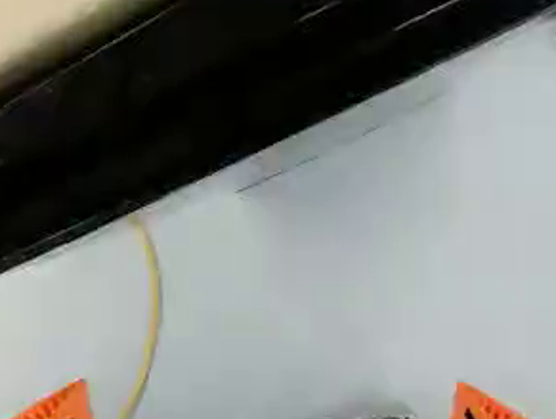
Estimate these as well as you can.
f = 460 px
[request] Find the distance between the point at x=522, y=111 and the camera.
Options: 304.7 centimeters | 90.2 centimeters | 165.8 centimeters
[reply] 90.2 centimeters
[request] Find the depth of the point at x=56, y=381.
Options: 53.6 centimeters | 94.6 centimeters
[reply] 94.6 centimeters
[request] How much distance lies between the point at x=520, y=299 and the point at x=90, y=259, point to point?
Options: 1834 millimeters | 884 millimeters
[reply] 884 millimeters
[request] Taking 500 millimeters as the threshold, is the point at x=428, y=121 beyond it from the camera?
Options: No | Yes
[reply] Yes
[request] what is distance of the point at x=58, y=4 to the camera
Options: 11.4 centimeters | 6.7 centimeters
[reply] 11.4 centimeters
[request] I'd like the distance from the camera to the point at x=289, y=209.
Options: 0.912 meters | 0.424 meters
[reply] 0.912 meters
